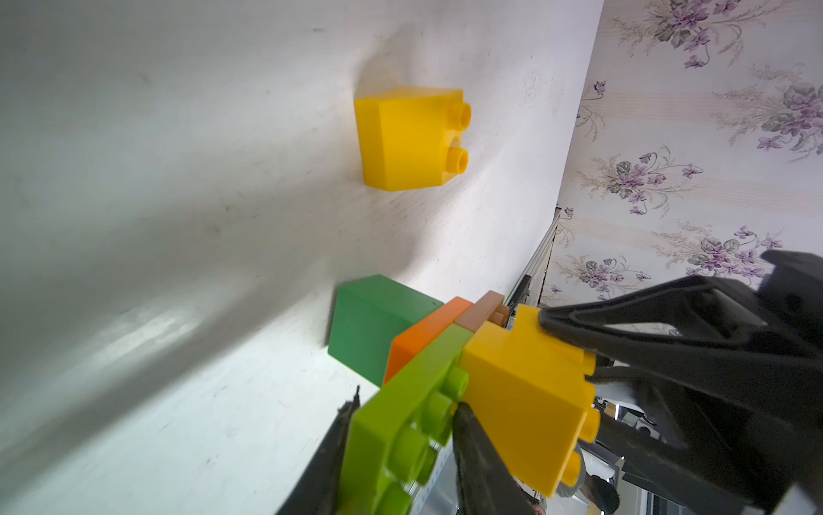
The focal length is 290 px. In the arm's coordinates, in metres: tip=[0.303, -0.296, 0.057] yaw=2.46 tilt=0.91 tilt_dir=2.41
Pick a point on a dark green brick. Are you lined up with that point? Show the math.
Dark green brick: at (377, 325)
Going straight down, the gripper lands at: (309, 341)
Error right in the image ≈ 0.020 m
Error up in the image ≈ 0.005 m
Image right, in the arm's axes = (cos(yaw), sin(yaw)) = (cos(2.46), sin(2.46)) = (-0.777, 0.630)
Image up, in the arm's axes = (-sin(yaw), cos(yaw)) = (-0.630, -0.777)
Move = error right × image right + error up × image up = 0.020 × (-0.777, 0.630) + 0.005 × (-0.630, -0.777) = (-0.019, 0.009) m
New position = tip + move = (0.303, -0.296) + (-0.019, 0.009) = (0.284, -0.287) m
Length of the move = √((-0.019)² + 0.009²) = 0.021 m
Lined up (within 0.02 m)? 0.021 ≥ 0.02, so no
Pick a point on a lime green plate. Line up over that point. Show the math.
Lime green plate: at (400, 428)
Going straight down, the gripper lands at: (309, 341)
Error right in the image ≈ -0.016 m, ignoring height (the point only appears right of the landing spot because of the viewpoint)
Error up in the image ≈ 0.026 m, ignoring height (the point only appears below the landing spot because of the viewpoint)
Image right, in the arm's axes = (cos(yaw), sin(yaw)) = (cos(2.46), sin(2.46)) = (-0.777, 0.630)
Image up, in the arm's axes = (-sin(yaw), cos(yaw)) = (-0.630, -0.777)
Move = error right × image right + error up × image up = -0.016 × (-0.777, 0.630) + 0.026 × (-0.630, -0.777) = (-0.004, -0.030) m
New position = tip + move = (0.303, -0.296) + (-0.004, -0.030) = (0.299, -0.326) m
Length of the move = √((-0.004)² + (-0.030)²) = 0.030 m
Lined up to begin with (within 0.02 m)? 0.030 ≥ 0.02, so no
